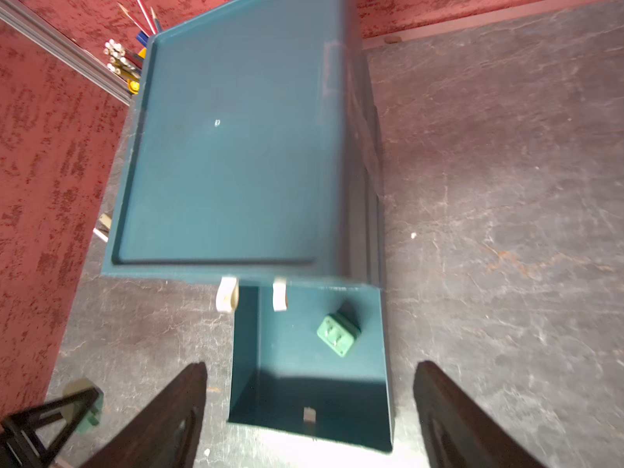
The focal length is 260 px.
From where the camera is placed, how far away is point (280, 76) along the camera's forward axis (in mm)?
173

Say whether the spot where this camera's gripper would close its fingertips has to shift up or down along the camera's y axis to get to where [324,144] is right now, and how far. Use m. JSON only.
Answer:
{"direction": "up", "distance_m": 0.097}

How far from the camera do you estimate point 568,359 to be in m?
0.263

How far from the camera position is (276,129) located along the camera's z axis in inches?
6.51

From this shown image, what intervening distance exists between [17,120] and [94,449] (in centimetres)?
58.6

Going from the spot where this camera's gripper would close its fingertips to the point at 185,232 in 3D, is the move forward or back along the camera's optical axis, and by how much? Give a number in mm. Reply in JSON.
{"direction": "forward", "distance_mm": 79}

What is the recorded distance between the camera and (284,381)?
13.97 inches

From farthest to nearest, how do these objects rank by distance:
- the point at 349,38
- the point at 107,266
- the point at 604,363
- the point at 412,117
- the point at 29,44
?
the point at 29,44
the point at 412,117
the point at 604,363
the point at 107,266
the point at 349,38

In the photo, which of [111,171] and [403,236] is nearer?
[403,236]

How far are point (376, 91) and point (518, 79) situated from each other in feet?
0.573

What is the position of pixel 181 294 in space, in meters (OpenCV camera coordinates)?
(-0.224, 0.097, 0.447)

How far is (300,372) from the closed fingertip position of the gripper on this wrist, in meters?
0.282

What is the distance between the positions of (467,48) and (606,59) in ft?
0.474

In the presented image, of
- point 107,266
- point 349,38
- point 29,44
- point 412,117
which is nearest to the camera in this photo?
point 349,38

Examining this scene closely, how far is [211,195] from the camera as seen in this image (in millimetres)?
174

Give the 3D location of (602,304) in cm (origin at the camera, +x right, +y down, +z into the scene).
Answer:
(28.3, 6.3, 26.2)

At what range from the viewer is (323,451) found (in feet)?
1.067

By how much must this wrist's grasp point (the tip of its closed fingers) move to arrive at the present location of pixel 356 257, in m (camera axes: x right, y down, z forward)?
(0.027, -0.037, 0.058)

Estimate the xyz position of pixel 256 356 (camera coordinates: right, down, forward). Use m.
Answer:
(-0.078, 0.160, 0.369)

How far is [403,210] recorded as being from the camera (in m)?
0.347

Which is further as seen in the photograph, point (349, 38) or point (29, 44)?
point (29, 44)

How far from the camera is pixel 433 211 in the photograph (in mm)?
333

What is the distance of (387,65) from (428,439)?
0.438 meters

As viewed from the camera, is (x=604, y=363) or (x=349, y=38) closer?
(x=349, y=38)

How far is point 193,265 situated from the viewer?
0.546ft

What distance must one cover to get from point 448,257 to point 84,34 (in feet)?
2.554

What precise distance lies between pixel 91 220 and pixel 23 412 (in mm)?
479
